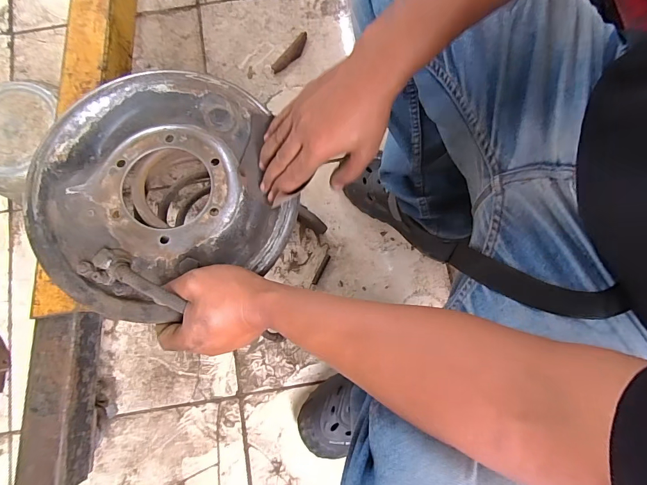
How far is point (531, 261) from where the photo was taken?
1.017 feet

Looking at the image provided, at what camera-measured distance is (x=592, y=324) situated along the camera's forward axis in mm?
272

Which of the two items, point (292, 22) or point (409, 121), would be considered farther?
point (292, 22)

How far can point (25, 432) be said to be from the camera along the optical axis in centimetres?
46.0

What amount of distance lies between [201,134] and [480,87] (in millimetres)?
291

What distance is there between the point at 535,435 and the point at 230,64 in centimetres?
79.8

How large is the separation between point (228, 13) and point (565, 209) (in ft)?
2.517

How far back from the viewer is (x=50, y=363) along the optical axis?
48.3cm

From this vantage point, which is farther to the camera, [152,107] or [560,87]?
[152,107]

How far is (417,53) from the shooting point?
0.942 ft

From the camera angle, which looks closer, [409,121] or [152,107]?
[152,107]

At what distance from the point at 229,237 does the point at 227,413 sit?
1.289 feet

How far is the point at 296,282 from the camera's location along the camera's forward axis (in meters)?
0.668

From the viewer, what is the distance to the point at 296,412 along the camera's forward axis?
0.619 metres

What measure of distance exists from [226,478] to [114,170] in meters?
0.523

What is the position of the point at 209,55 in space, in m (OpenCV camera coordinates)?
(-0.236, -0.389, 0.754)

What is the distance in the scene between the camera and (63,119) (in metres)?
0.378

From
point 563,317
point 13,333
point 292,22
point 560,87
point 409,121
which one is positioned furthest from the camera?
point 292,22

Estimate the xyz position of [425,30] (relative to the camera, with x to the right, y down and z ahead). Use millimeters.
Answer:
(78, -163, 278)

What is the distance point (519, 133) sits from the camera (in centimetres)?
34.3

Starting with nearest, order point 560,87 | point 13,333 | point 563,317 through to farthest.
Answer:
point 563,317 < point 560,87 < point 13,333

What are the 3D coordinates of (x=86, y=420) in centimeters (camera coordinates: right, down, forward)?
(-33.5, 25.3, 51.5)

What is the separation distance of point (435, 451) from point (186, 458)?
1.771ft
